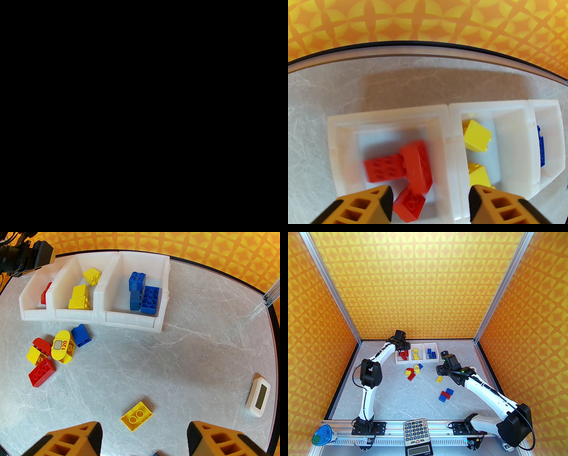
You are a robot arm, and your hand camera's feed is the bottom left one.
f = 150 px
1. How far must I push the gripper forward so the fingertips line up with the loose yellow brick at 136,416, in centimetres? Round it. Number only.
10
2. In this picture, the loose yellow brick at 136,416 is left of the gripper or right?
left
